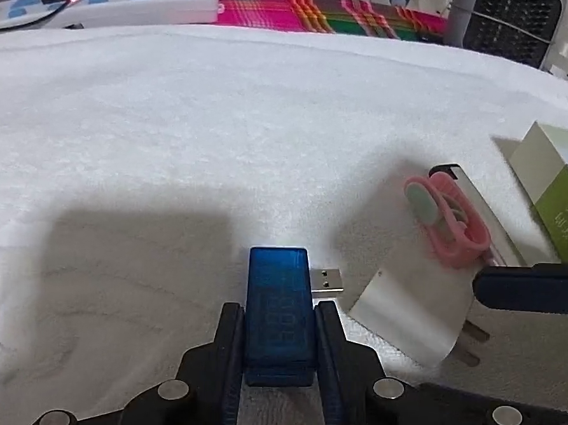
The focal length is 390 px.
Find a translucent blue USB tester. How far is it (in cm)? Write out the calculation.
Position in the image: (277, 307)
Endpoints: (245, 316), (313, 317)
Span in pixels = √((313 − 245)² + (317 − 316)²) = 68 px
Actual span ≈ 2.0 cm
Depth = focal length × actual span / span in pixels = 390 × 2.0 / 68 = 11.5 cm
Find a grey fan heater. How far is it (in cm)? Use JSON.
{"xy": [507, 6], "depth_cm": 28.6}
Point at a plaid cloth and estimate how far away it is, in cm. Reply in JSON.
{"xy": [249, 9], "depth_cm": 36.3}
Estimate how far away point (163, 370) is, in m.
0.121
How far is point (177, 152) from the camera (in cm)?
18.4
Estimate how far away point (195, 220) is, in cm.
16.2
